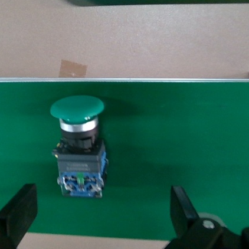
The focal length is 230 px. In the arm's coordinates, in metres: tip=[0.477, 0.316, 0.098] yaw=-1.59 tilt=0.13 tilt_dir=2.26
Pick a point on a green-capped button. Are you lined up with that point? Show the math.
Green-capped button: pixel (78, 143)
Going straight down, the gripper lands at: (110, 172)
Offset right in the picture ≈ -0.021 m
Offset up in the picture ≈ 0.033 m
Picture right, in the arm's axes = (cos(yaw), sin(yaw)) = (cos(-1.59), sin(-1.59)) = (-0.019, -1.000)
Picture up, in the arm's axes = (-sin(yaw), cos(yaw)) = (1.000, -0.019)
Move = offset right × picture right + offset up × picture up = -0.021 × (-0.019, -1.000) + 0.033 × (1.000, -0.019) = (0.033, 0.020) m
New position = tip + move = (0.477, 0.316) + (0.033, 0.020) = (0.510, 0.336) m
Length of the move = √(0.033² + 0.020²) = 0.039 m
Lined up (within 0.02 m)? 0.039 ≥ 0.02, so no
